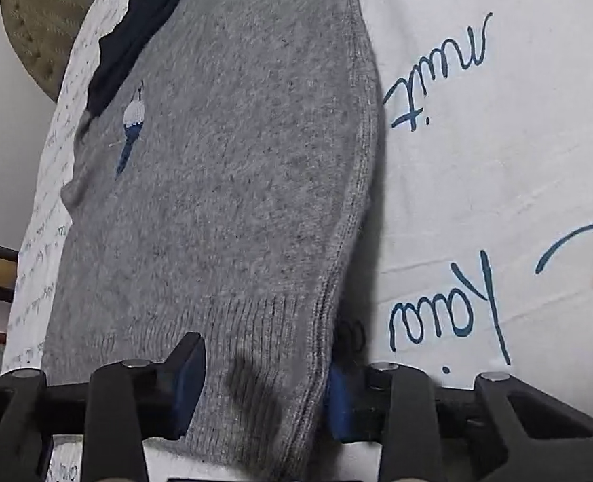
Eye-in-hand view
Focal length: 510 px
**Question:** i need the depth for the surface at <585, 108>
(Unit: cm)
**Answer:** About 9.5 centimeters

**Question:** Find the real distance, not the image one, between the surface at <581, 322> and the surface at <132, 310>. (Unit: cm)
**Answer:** About 20.9 centimeters

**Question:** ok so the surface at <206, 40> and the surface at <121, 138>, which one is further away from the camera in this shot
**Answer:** The surface at <121, 138>

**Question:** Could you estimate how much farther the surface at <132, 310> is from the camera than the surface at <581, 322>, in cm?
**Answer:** About 15.3 centimeters

